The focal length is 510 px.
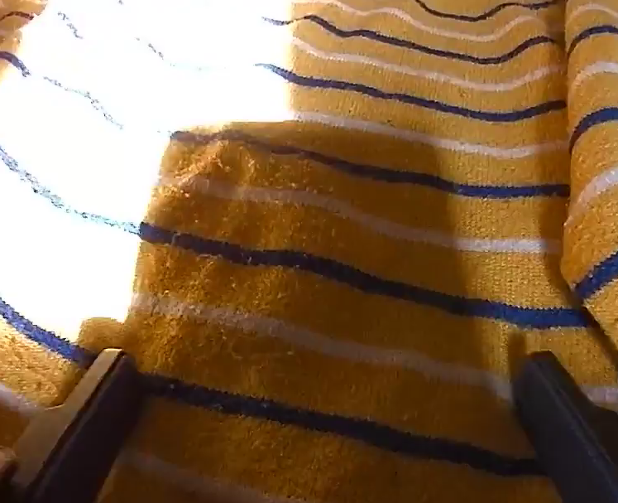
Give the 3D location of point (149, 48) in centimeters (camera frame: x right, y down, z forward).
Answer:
(-6.9, -8.5, 19.7)

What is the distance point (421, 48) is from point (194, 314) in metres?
0.148

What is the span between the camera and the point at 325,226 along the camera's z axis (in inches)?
5.40

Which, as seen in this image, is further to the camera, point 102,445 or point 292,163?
point 292,163

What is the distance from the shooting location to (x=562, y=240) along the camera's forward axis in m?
0.130

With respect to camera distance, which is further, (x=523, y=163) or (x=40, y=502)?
(x=523, y=163)

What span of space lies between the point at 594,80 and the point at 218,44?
0.147 metres

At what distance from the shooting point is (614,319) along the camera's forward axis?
10.3 cm

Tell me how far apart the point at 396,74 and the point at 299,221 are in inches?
3.39

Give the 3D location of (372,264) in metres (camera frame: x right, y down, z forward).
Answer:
(0.016, 0.003, 0.131)

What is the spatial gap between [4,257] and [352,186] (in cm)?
10.5

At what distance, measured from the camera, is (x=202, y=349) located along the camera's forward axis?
116 mm

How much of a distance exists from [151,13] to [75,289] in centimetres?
15.1

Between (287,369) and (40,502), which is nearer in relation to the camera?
(40,502)

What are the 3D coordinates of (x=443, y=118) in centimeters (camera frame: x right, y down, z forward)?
(4.7, -4.7, 17.1)

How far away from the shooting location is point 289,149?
0.518 feet

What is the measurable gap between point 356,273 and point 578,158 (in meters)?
0.071

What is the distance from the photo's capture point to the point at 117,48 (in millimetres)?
194

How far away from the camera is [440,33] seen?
0.682 feet

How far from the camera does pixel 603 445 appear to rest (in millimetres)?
72

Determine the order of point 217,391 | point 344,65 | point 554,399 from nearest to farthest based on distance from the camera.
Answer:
point 554,399
point 217,391
point 344,65

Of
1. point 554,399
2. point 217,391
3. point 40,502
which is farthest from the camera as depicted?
point 217,391

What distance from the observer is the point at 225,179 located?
5.90 inches
